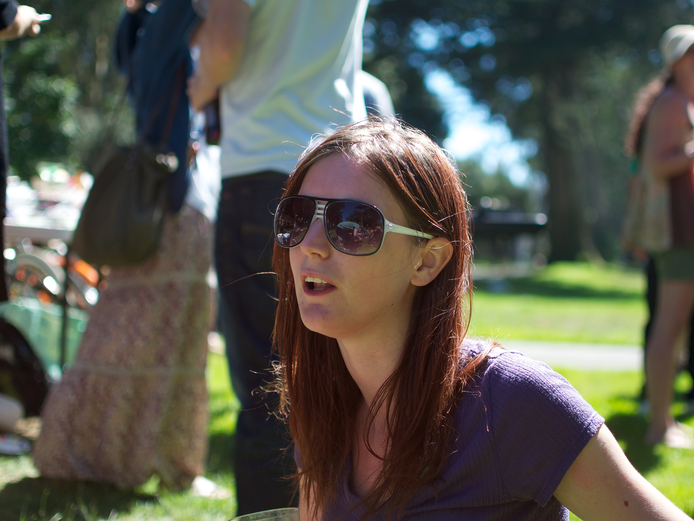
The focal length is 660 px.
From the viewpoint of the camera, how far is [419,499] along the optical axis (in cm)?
124

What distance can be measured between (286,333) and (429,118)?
18.7 meters

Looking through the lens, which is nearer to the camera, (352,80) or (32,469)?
(352,80)

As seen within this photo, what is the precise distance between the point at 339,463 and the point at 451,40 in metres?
18.0

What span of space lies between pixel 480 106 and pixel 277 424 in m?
19.1

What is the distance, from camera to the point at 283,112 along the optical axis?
215cm

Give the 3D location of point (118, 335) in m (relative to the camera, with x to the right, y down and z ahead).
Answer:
(-1.00, 0.33, 2.89)

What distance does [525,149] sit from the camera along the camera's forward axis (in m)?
30.1

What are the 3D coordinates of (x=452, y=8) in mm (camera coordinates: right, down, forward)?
(2848, -6778, 17584)

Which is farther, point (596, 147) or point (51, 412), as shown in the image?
point (596, 147)

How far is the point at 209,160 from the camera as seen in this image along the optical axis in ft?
10.4

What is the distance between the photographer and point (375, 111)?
8.36 feet

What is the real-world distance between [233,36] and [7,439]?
7.78 ft

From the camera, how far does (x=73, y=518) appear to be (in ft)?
8.15

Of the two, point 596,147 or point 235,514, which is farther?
point 596,147

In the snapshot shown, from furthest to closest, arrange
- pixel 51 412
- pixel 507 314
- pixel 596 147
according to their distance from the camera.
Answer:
pixel 596 147 → pixel 507 314 → pixel 51 412

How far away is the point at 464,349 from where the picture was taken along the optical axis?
4.45 feet

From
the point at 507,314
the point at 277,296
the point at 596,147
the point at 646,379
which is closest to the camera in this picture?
the point at 277,296

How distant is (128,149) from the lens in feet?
9.29

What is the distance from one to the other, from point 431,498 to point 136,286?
80.0 inches

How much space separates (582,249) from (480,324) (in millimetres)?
14883

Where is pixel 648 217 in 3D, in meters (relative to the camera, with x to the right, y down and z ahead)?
(1.61, -0.23, 3.46)

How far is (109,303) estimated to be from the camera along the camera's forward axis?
2963mm
